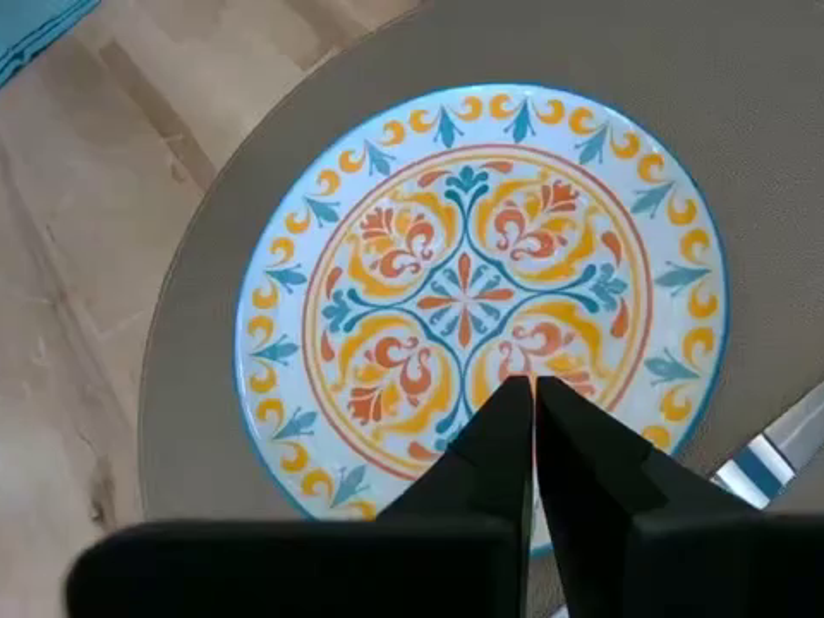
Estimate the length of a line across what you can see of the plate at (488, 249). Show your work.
Actual size ≈ 20.5 cm
Edge pixels: (236, 342), (717, 234)
Apparent size = sqrt((717 - 236)^2 + (342 - 234)^2) = 493 px
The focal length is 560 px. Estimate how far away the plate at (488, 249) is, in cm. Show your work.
Depth = focal length * actual size / apparent size = 560 * 20.5 / 493 = 23.3 cm
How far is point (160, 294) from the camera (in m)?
0.287
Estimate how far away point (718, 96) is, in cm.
24.3
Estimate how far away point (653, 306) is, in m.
0.208
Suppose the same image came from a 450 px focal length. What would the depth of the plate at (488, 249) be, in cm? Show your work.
Depth = focal length * actual size / apparent size = 450 * 20.5 / 493 = 18.7 cm
